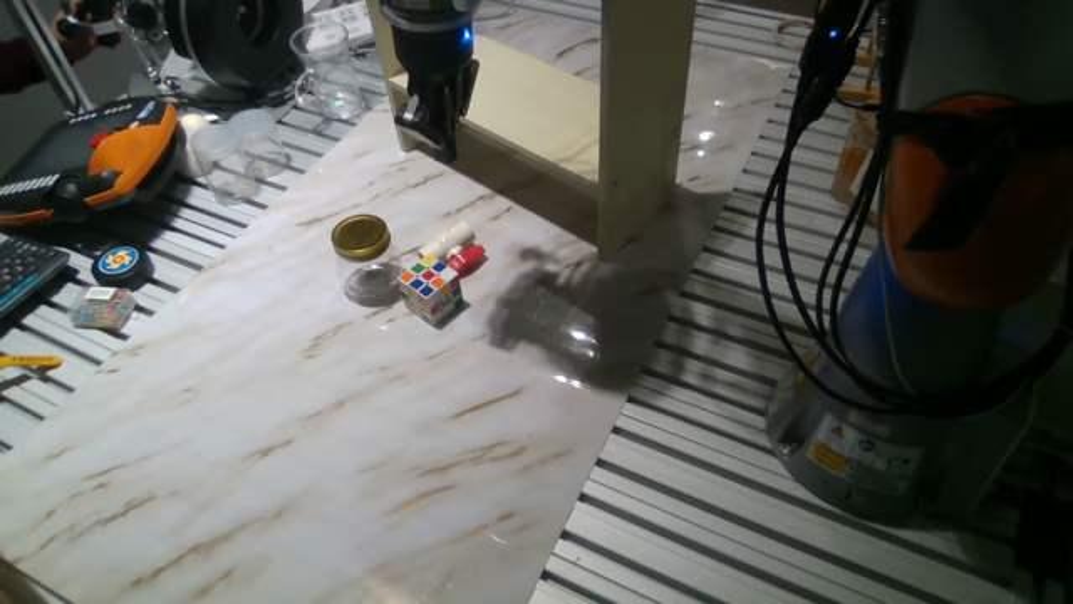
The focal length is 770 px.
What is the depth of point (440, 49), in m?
0.698
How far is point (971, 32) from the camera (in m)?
0.452
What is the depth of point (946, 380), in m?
0.653
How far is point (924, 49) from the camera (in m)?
0.476
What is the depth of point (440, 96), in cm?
75.1
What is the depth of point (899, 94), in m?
0.500
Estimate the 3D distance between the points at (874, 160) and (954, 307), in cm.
11.4
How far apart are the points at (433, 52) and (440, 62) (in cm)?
1.2
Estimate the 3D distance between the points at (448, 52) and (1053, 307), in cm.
52.1
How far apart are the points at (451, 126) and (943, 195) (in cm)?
48.8
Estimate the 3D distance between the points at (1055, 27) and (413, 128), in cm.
50.9
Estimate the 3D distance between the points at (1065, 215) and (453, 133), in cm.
54.9
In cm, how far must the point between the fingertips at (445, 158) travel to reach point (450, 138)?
2.7
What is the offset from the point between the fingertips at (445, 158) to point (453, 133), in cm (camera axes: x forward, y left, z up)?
-2.6, -1.2, 2.2
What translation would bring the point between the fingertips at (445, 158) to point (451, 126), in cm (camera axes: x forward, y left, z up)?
-2.9, -1.1, 2.8
